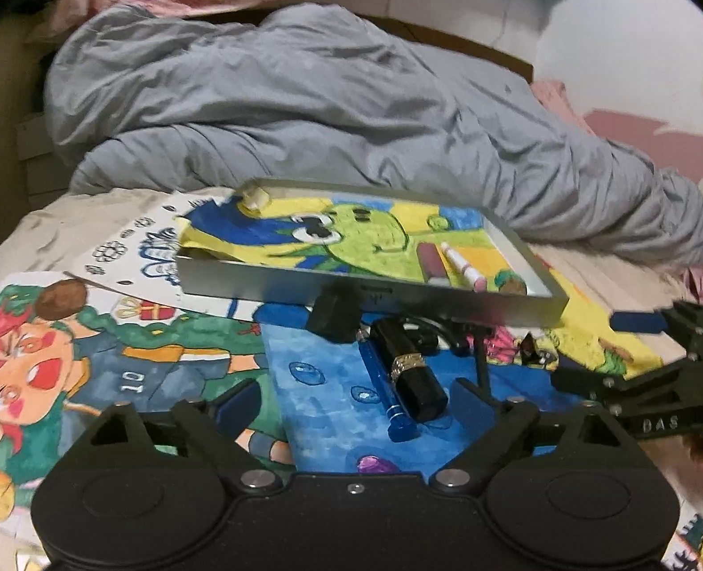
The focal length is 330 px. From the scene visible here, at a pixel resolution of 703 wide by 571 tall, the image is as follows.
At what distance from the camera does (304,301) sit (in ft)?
0.867

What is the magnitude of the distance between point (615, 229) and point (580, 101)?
2.866 ft

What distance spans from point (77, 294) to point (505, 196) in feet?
1.875

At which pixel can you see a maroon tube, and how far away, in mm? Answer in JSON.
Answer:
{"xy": [429, 261], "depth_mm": 324}

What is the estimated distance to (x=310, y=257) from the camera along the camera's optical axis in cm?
33.3

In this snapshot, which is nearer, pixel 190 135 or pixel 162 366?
pixel 162 366

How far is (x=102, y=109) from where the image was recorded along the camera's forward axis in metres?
0.435

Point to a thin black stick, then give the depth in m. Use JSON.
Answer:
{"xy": [481, 361], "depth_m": 0.219}

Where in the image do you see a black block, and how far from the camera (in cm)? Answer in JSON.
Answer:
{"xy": [334, 316], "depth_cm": 23.6}

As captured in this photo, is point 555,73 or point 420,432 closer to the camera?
point 420,432

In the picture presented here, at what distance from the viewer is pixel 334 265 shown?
0.328 metres

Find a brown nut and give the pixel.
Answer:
(61, 297)

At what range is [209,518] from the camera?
1.68 inches

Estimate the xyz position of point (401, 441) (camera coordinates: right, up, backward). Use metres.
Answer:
(0.027, -0.086, -0.168)

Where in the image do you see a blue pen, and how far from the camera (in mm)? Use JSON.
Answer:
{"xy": [389, 392], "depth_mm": 190}

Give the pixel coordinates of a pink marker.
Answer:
[462,266]

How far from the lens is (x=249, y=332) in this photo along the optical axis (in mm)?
235

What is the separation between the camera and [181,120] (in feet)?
1.524

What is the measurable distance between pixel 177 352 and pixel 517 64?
1.608 metres

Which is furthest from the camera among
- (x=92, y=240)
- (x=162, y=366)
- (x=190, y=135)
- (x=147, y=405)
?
(x=190, y=135)

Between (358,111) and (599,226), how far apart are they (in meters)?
0.457

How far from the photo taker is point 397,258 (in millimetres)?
353

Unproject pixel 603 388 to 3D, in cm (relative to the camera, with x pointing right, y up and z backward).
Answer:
(14.7, -5.8, -14.5)
